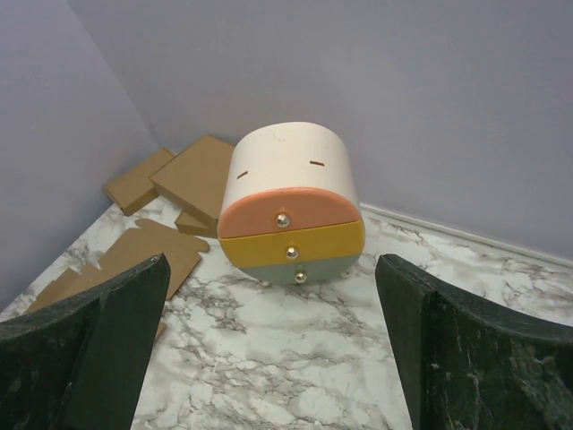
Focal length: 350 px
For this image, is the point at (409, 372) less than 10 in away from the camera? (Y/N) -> Y
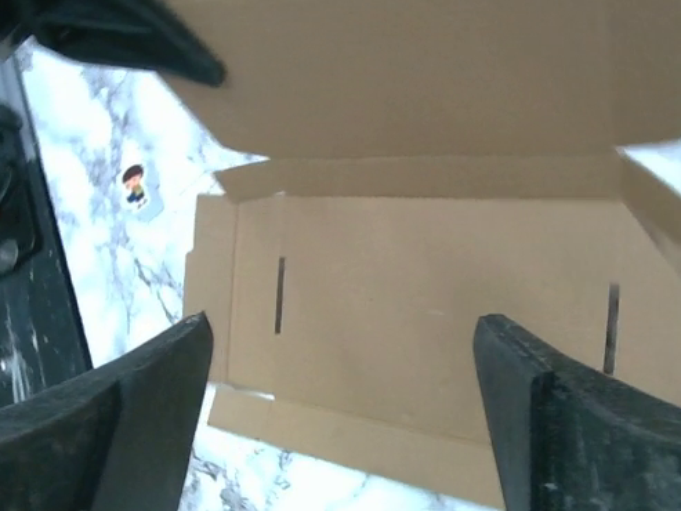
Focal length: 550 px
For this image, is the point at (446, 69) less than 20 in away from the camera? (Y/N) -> Y
